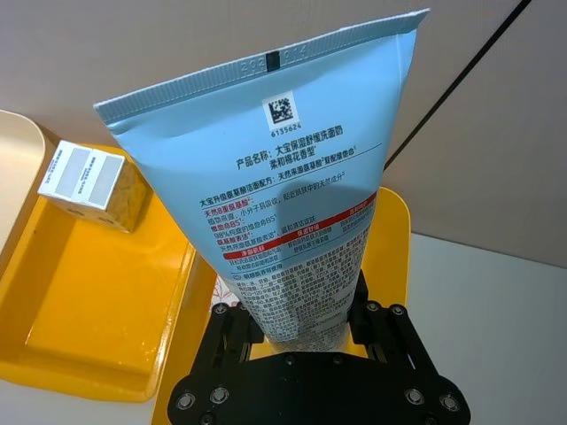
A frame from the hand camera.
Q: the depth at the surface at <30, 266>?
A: 0.369 meters
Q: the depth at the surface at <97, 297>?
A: 0.413 meters
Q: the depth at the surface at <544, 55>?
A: 0.181 meters
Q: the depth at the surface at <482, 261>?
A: 0.477 meters
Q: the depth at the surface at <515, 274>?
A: 0.475 meters
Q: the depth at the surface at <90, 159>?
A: 0.354 meters
